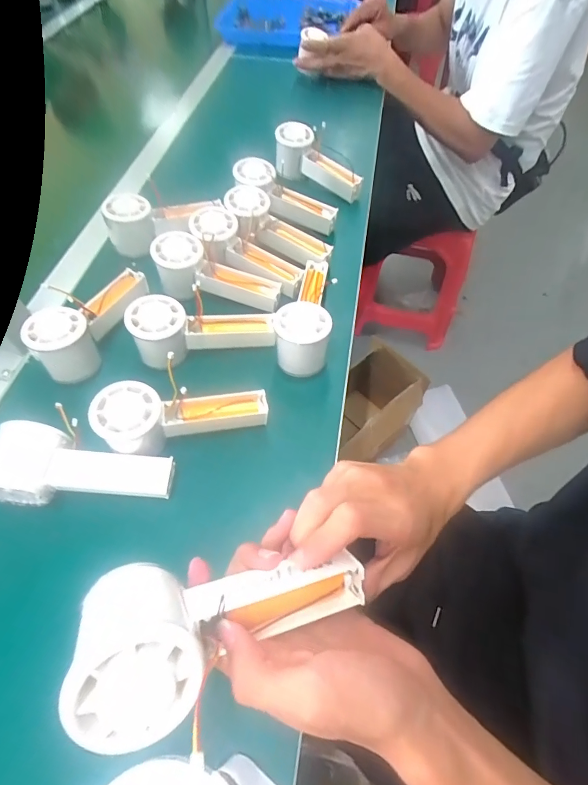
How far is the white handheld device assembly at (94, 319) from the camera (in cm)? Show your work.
Endpoints: (27, 350), (148, 286)
Actual span ≈ 14.8 cm
Span in the image = √((148 - 27)² + (350 - 286)²) = 137 px
Focal length ≈ 400 px
Distance from the camera = focal length × actual span / span in the image = 400 × 14.8 / 137 = 43.2 cm
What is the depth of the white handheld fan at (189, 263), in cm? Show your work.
Endpoints: (152, 241), (274, 311)
Actual span ≈ 16.4 cm
Span in the image = √((274 - 152)² + (311 - 241)²) = 141 px
Distance from the camera = focal length × actual span / span in the image = 400 × 16.4 / 141 = 46.5 cm
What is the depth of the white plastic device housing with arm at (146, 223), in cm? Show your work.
Endpoints: (107, 197), (222, 206)
Actual span ≈ 15.2 cm
Span in the image = √((222 - 107)² + (206 - 197)²) = 115 px
Distance from the camera = focal length × actual span / span in the image = 400 × 15.2 / 115 = 52.9 cm
